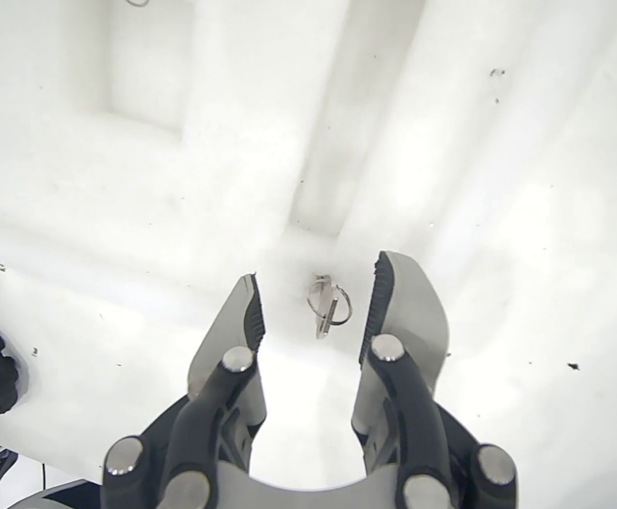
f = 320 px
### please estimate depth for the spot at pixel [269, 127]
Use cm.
roughly 13.4 centimetres

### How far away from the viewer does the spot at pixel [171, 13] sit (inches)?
roughly 4.8 inches

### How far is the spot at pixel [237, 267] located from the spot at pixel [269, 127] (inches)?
roughly 2.8 inches

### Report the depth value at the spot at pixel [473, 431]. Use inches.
roughly 8.7 inches

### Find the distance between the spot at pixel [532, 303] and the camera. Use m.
roughly 0.169 metres

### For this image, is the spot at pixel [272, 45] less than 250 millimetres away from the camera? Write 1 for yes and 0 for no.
1

